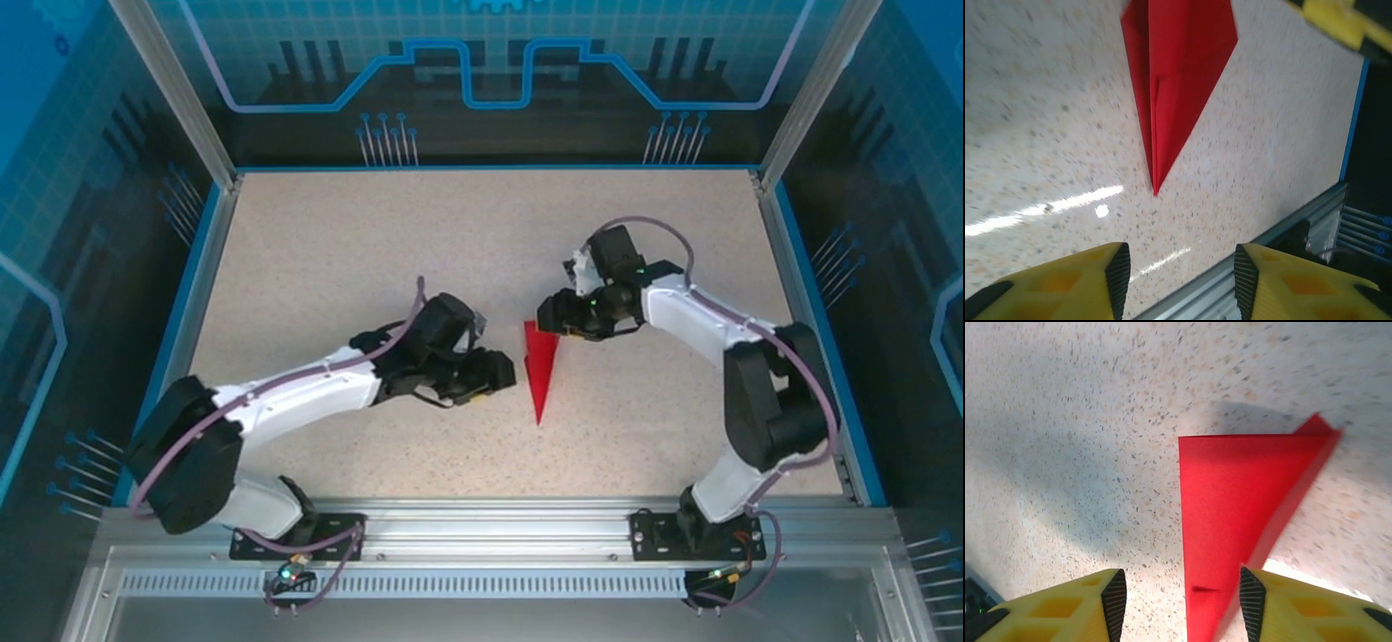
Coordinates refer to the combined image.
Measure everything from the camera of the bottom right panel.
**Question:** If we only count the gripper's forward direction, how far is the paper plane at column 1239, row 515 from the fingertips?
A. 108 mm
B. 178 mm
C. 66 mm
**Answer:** C.

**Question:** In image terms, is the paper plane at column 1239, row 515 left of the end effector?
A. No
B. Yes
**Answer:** A.

